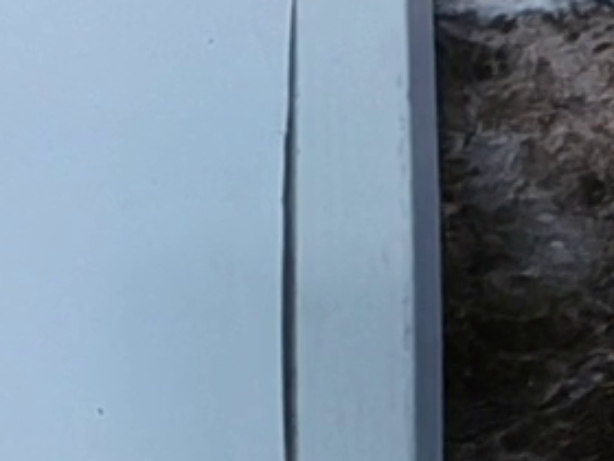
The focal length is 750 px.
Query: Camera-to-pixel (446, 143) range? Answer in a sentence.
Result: Pixel (446, 143) is at a depth of 104 mm.
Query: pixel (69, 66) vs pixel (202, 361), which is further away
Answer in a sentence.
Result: Checking pixel (69, 66) against pixel (202, 361), the farther from the camera turns out to be pixel (69, 66).
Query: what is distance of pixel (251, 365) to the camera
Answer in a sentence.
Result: Looking through the camera, pixel (251, 365) is about 106 mm away.
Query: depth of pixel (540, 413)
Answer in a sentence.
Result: Pixel (540, 413) is at a depth of 93 mm.
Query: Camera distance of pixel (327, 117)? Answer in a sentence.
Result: The z-distance from the camera to pixel (327, 117) is 99 mm.
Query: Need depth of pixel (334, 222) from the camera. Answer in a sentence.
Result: Pixel (334, 222) lies at roughly 96 mm from the camera.
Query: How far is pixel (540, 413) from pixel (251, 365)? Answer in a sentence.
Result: A string stretched from pixel (540, 413) to pixel (251, 365) would measure 41 mm.
